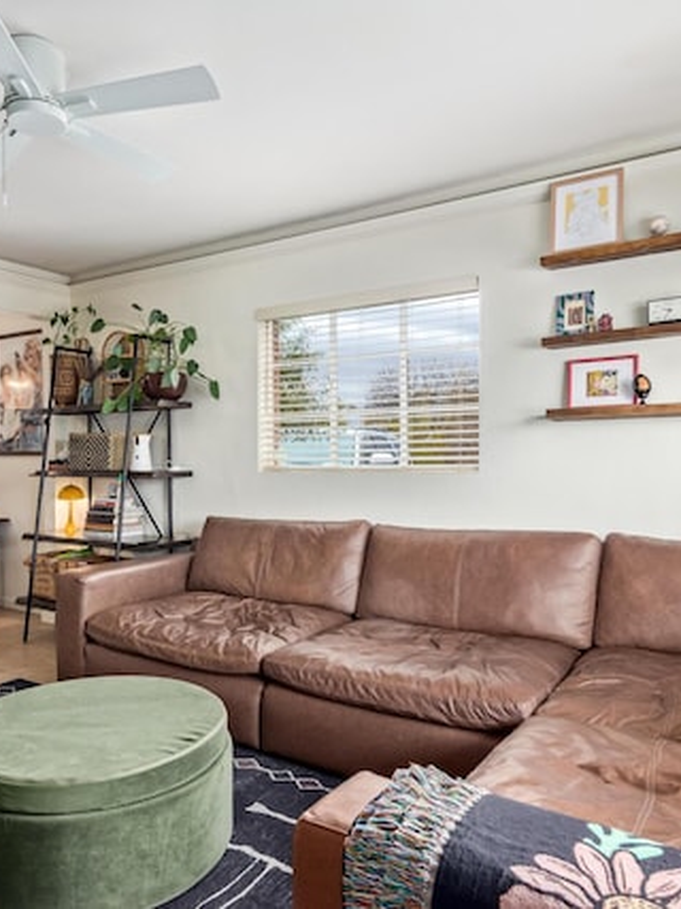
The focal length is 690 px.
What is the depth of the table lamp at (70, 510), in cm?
474.4
